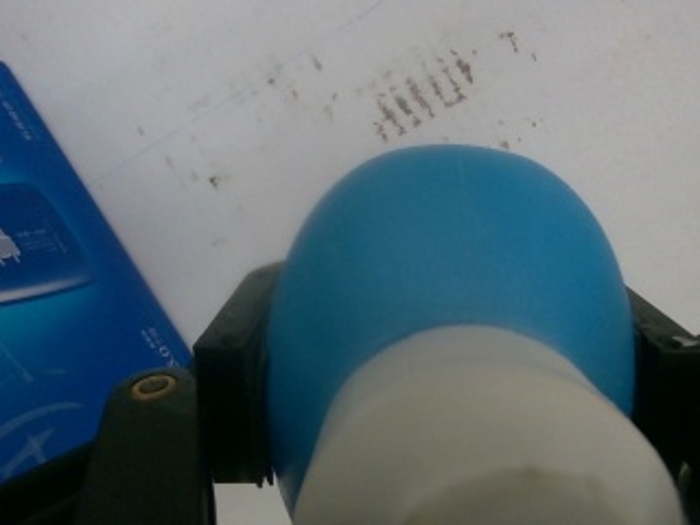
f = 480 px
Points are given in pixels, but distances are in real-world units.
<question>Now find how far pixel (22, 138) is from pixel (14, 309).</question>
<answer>12 cm</answer>
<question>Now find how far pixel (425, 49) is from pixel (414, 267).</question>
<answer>27 cm</answer>
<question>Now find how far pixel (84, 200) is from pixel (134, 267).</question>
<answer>5 cm</answer>
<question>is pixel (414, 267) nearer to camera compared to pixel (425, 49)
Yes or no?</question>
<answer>yes</answer>
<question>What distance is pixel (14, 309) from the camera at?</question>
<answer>23 cm</answer>
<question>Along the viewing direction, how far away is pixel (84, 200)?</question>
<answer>32 cm</answer>
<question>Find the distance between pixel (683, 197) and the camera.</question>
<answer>31 cm</answer>
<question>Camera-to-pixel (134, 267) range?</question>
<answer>34 cm</answer>
